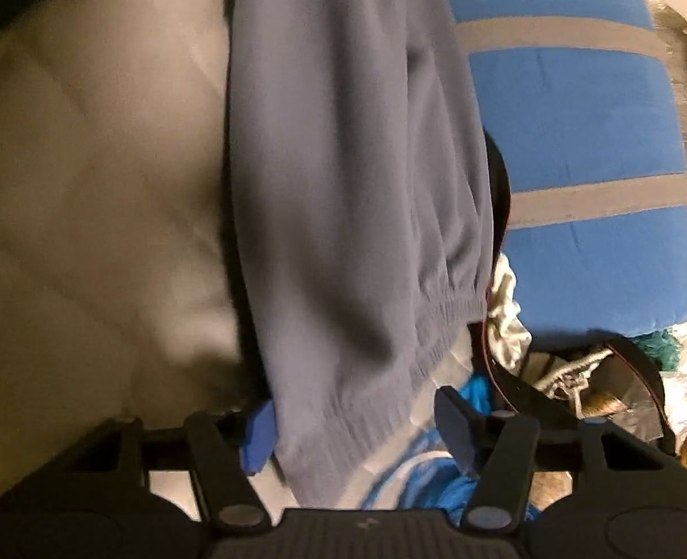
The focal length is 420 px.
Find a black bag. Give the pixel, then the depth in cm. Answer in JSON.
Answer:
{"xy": [594, 392], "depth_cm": 45.2}

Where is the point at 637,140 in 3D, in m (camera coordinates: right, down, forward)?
(0.361, -0.177, 0.412)

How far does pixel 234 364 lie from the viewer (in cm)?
15.2

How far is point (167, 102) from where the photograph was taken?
0.130 meters

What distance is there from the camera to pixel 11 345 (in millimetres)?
84

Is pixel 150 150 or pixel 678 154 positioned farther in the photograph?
pixel 678 154

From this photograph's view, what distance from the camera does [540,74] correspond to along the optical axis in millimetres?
424

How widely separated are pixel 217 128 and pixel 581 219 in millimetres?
440

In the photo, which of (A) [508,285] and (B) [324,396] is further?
(A) [508,285]

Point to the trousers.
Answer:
(343, 135)

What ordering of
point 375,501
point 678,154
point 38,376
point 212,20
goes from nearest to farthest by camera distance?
point 38,376 → point 212,20 → point 375,501 → point 678,154

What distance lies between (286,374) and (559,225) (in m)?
0.415

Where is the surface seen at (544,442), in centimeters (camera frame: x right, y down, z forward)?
(4.2, 3.4, 7.7)

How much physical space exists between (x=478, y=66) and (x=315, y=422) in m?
0.452

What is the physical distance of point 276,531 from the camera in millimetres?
54

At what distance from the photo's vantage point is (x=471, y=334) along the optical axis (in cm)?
43.5

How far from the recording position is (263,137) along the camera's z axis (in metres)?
0.155

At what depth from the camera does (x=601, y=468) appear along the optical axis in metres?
0.061

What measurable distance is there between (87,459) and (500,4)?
572 millimetres
